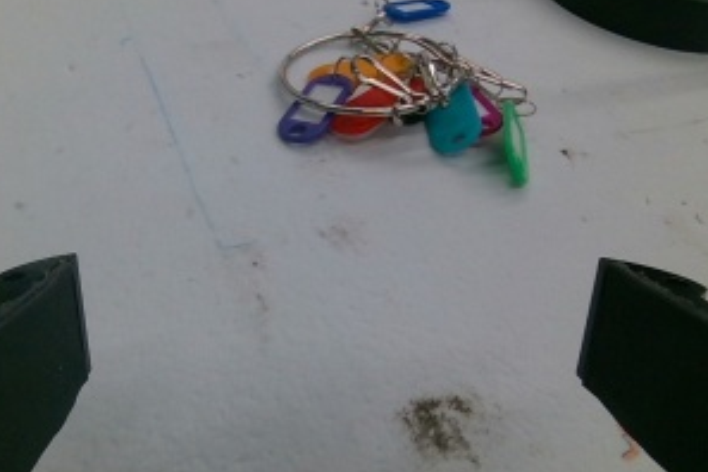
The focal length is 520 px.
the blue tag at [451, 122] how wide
~26 mm.

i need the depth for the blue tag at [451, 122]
~228 mm.

